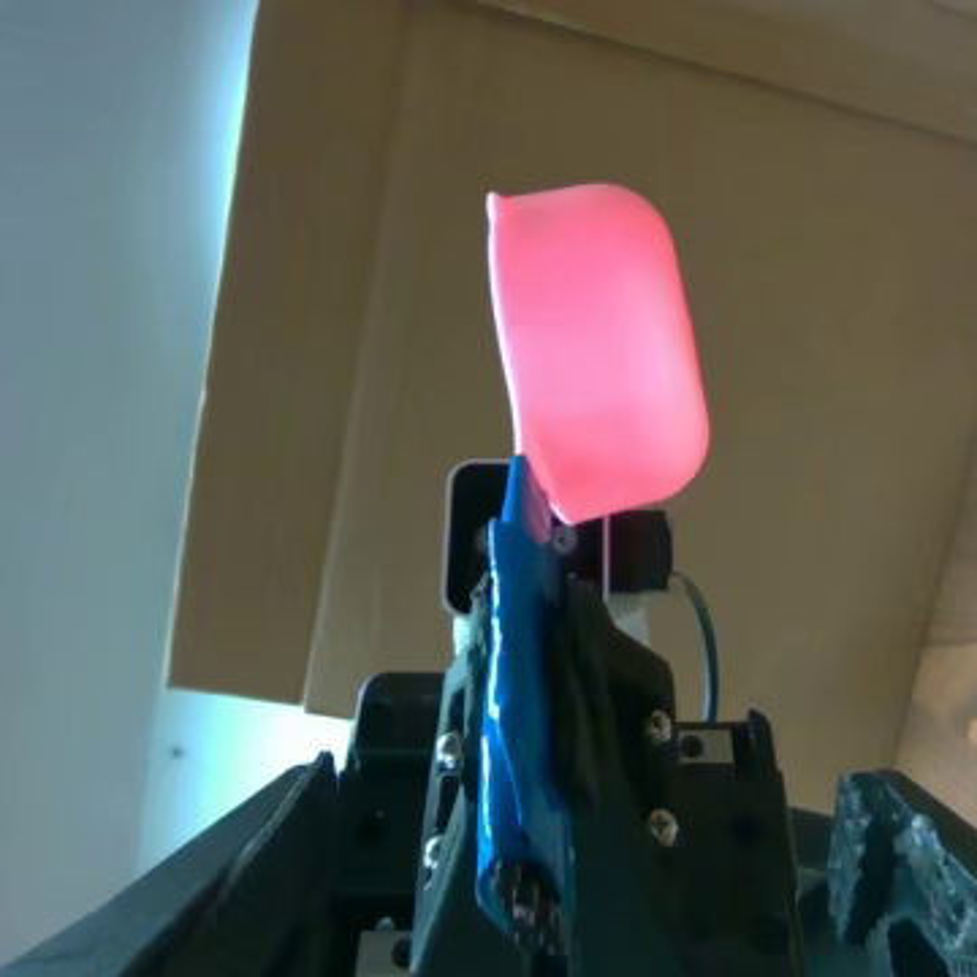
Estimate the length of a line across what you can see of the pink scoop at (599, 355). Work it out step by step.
Actual size ≈ 6.3 cm
Opposite edges: (571, 188), (625, 509)
Apparent size = √((625 - 571)² + (509 - 188)²) = 326 px
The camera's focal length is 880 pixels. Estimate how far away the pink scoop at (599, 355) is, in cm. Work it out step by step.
Depth = focal length · actual size / apparent size = 880 · 6.3 / 326 = 17.0 cm
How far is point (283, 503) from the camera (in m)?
0.831
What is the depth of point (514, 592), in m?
0.123
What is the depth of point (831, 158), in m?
0.822
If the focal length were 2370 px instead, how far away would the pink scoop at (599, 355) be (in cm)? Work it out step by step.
Depth = focal length · actual size / apparent size = 2370 · 6.3 / 326 = 45.8 cm
